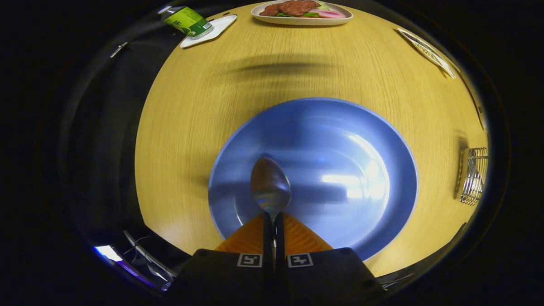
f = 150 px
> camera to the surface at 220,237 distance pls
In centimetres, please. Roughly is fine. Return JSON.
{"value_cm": 16}
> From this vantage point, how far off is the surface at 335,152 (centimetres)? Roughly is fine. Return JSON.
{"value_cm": 13}
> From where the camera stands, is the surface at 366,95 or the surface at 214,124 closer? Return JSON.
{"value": "surface at 366,95"}
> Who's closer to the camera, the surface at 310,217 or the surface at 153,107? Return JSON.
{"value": "surface at 310,217"}
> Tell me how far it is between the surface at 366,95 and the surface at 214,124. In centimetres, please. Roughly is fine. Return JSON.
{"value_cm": 19}
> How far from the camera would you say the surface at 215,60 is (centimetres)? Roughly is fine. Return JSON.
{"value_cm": 19}
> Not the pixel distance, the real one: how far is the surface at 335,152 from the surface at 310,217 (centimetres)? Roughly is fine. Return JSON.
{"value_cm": 8}
